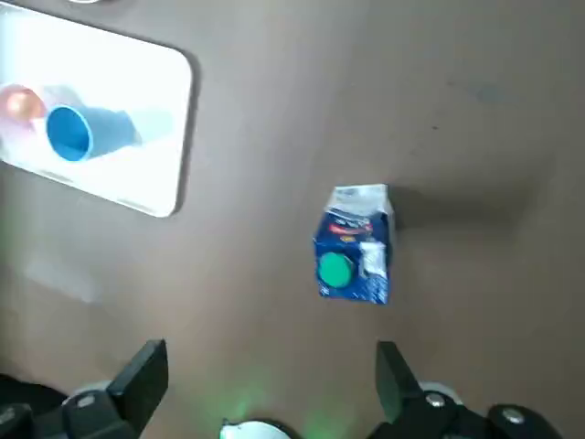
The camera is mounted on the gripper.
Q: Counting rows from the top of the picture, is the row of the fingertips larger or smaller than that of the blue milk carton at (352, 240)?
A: Larger
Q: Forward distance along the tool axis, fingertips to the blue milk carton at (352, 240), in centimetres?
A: 16 centimetres
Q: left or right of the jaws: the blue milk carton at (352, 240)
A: Right
